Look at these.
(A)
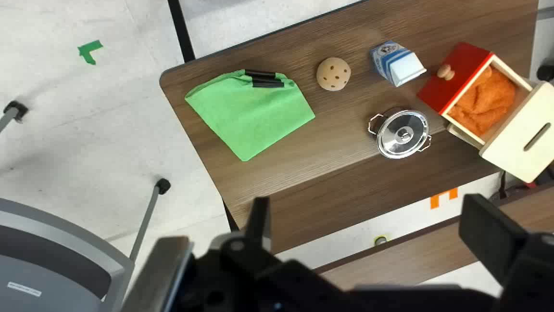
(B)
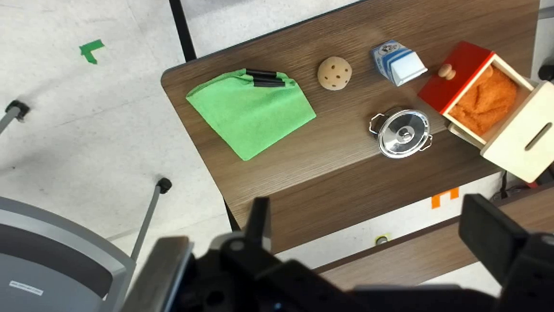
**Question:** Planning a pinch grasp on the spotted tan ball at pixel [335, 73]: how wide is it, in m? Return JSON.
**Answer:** {"answer_m": 0.050}

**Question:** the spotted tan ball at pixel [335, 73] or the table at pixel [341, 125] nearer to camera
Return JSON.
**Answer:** {"answer": "spotted tan ball"}

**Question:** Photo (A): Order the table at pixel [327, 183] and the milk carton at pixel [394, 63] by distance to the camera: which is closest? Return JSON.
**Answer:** {"answer": "milk carton"}

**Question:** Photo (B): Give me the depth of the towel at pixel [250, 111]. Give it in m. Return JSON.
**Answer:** {"answer_m": 0.574}

